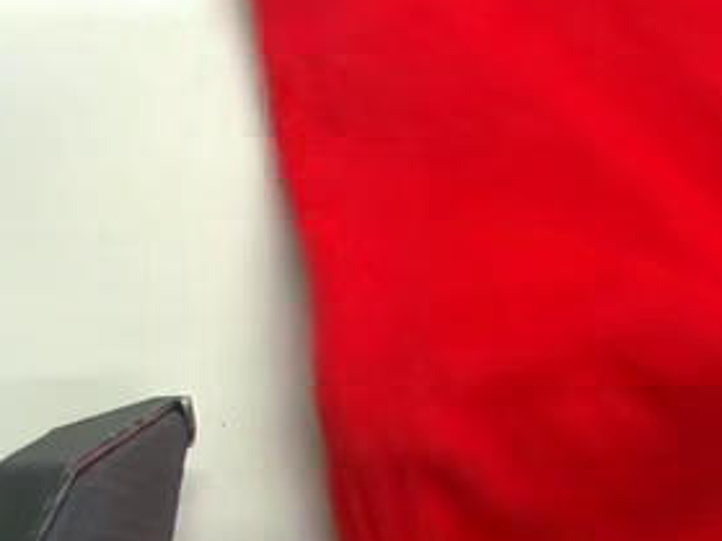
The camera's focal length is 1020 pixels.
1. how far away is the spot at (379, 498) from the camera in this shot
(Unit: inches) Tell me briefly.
The z-distance from the camera to the spot at (379, 498) is 3.7in.
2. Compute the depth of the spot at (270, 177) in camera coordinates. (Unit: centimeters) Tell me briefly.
The spot at (270, 177) sits 13.3cm from the camera.
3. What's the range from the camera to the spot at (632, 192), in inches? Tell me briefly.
The spot at (632, 192) lies at roughly 4.8in from the camera.
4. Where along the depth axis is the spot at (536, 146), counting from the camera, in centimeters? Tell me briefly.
The spot at (536, 146) has a depth from the camera of 12.2cm.
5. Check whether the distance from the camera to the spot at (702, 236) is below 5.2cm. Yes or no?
No
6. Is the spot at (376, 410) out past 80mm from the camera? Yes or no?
Yes
